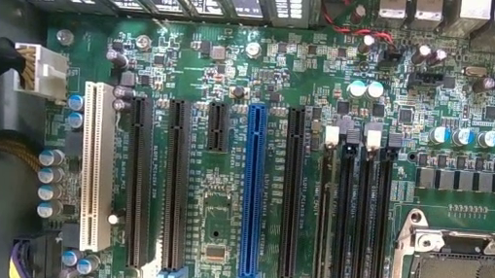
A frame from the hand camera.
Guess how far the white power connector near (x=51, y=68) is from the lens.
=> 18.2 centimetres
